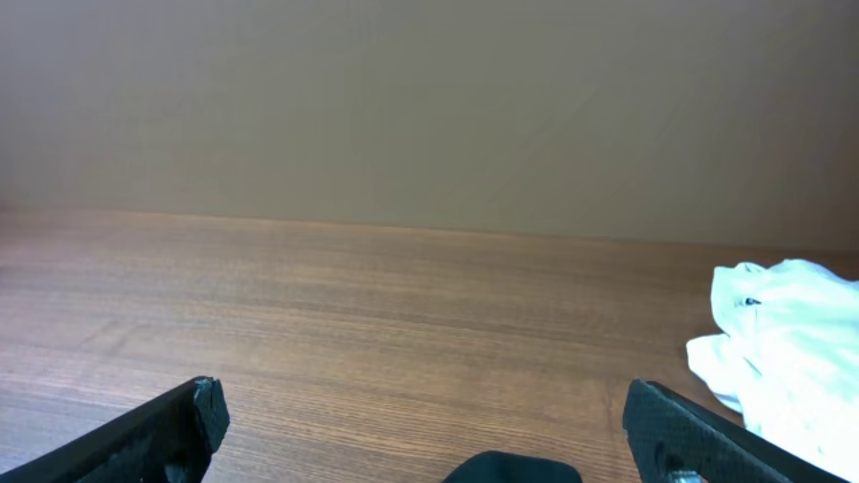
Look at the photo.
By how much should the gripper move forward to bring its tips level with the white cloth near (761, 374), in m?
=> Approx. 0.172 m.
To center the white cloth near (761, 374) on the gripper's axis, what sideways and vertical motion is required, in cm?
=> Right by 24.1 cm; down by 14.6 cm.
